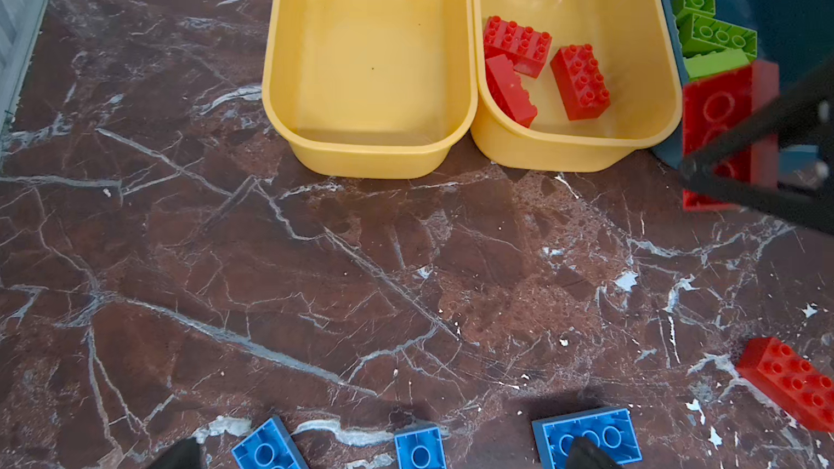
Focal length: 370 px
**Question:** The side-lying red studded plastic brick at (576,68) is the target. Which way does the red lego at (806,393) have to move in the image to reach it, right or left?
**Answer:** left

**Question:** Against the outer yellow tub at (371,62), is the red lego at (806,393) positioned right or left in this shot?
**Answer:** right

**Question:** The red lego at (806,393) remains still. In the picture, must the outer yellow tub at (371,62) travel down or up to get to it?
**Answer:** down

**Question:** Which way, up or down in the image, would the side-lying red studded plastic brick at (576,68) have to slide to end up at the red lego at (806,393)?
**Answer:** down

